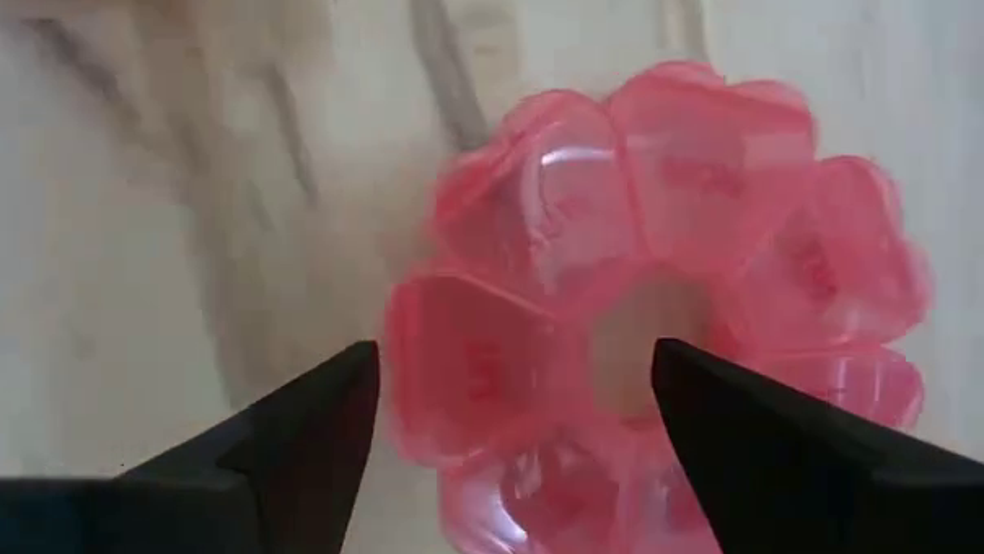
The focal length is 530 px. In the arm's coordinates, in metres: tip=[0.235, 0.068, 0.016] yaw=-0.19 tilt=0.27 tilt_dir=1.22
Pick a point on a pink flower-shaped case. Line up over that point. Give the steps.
Pink flower-shaped case: pixel (660, 312)
Spot straight below the gripper: (512, 347)
Offset right in the picture ≈ 0.036 m
Offset up in the picture ≈ 0.007 m
Picture right, in the arm's axes = (cos(yaw), sin(yaw)) = (cos(-0.19), sin(-0.19)) = (0.982, -0.189)
Picture up, in the arm's axes = (-sin(yaw), cos(yaw)) = (0.189, 0.982)
Move = offset right · picture right + offset up · picture up = 0.036 · (0.982, -0.189) + 0.007 · (0.189, 0.982) = (0.037, 0.000) m
Target = tip + move = (0.235, 0.068) + (0.037, 0.000) = (0.272, 0.068) m
Distance to move = √(0.037² + 0.000²) = 0.037 m
Lined up before moving (within 0.02 m)? 0.037 ≥ 0.02, so no
